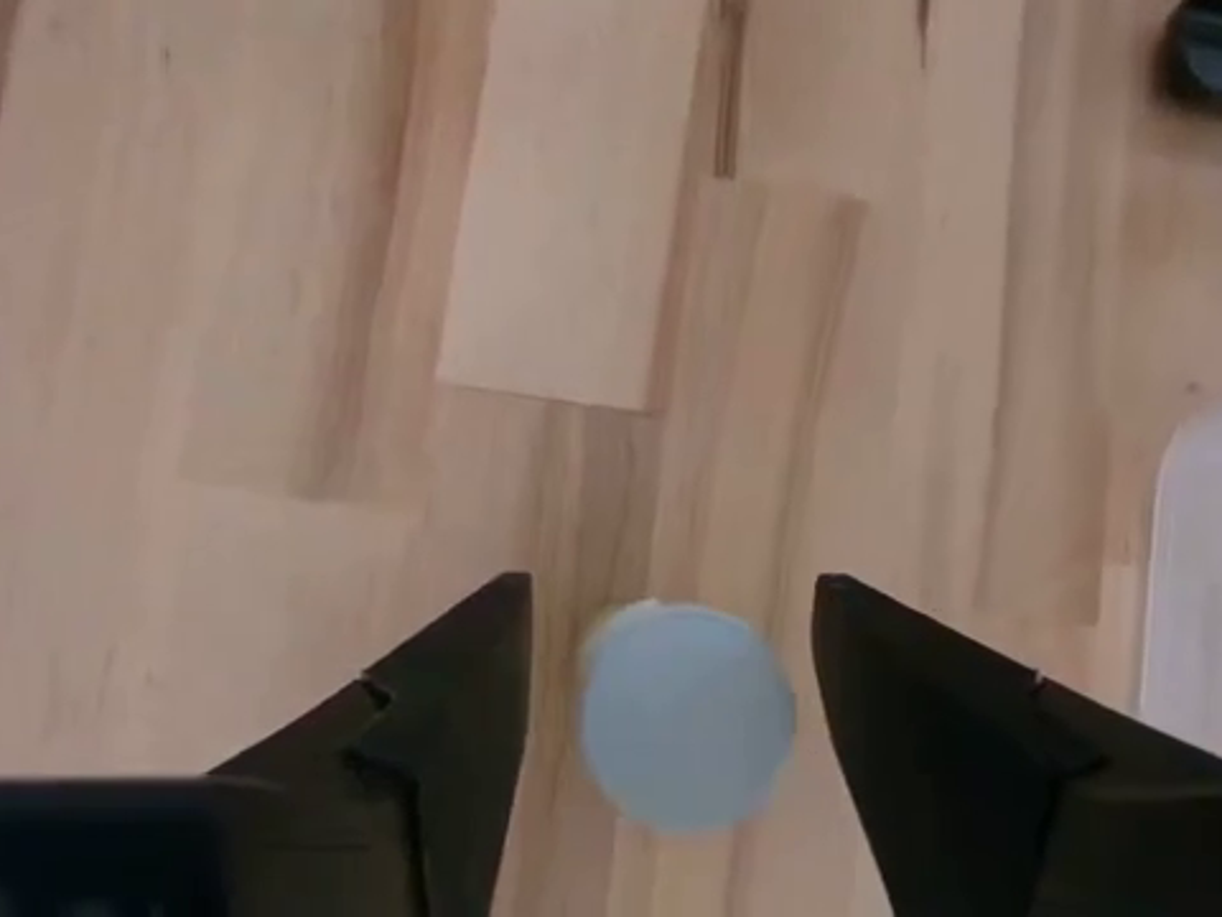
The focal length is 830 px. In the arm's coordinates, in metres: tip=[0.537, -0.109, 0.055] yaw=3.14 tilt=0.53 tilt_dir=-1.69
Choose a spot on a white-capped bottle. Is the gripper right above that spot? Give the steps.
White-capped bottle: at (683, 714)
Where the gripper would land: (687, 604)
Gap right in the picture: about -0.002 m
Gap up in the picture: about -0.013 m
Picture right, in the arm's axes = (cos(yaw), sin(yaw)) = (cos(3.14), sin(3.14)) = (-1.000, 0.002)
Picture up, in the arm's axes = (-sin(yaw), cos(yaw)) = (-0.002, -1.000)
Move = gap right * picture right + gap up * picture up = -0.002 * (-1.000, 0.002) + (-0.013) * (-0.002, -1.000) = (0.002, 0.013) m
New position = tip + move = (0.537, -0.109) + (0.002, 0.013) = (0.539, -0.096) m
Distance to move = sqrt(0.002^2 + 0.013^2) = 0.013 m
Lined up (within 0.02 m)? 0.013 < 0.02, so yes
